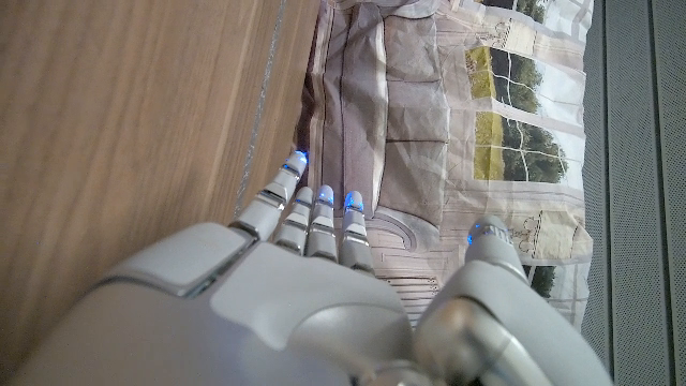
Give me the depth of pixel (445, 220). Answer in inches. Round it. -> Pixel (445, 220) sits about 23 in away.
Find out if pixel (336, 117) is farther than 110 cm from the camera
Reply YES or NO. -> NO
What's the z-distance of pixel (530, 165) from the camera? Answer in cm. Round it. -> Looks like 57 cm.
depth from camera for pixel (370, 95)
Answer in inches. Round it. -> Approximately 23 in.
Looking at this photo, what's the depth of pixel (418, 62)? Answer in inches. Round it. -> The camera is 25 in from pixel (418, 62).
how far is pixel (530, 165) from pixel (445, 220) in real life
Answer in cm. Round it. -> Around 23 cm, point to point.
